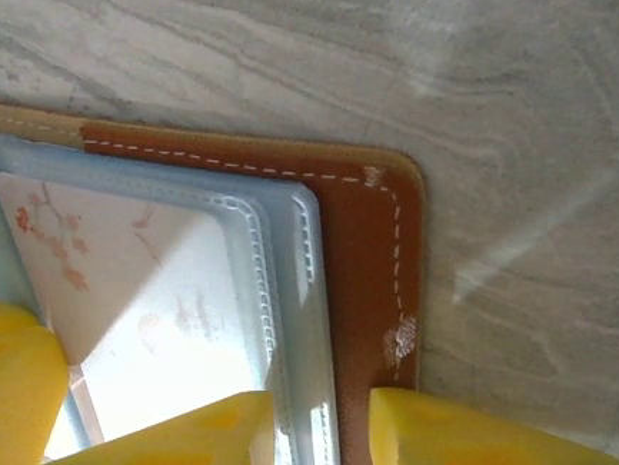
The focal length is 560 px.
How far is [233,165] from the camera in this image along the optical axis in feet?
0.28

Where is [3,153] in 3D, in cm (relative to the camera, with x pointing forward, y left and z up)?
(10.8, 5.9, 1.5)

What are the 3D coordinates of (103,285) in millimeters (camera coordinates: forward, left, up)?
(105, 38, -10)

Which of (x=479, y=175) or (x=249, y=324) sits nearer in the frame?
(x=479, y=175)

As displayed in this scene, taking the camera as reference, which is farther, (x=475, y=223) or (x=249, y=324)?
(x=249, y=324)

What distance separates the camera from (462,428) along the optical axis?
75 mm

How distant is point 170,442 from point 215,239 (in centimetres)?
3.0

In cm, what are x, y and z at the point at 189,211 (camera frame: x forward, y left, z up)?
(8.8, 1.9, 0.3)

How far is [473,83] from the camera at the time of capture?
63 mm

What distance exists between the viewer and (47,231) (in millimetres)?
106

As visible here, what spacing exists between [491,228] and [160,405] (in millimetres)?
78

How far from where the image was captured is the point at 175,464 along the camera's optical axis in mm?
72

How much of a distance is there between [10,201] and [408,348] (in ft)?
0.26

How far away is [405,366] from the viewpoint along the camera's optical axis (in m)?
0.09

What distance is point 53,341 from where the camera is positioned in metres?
0.12

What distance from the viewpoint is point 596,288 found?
0.07m

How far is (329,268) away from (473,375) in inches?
1.07

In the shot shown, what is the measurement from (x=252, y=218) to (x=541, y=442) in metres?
0.05

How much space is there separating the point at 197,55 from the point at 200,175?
1.8cm

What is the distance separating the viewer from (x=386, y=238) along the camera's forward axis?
0.08 m
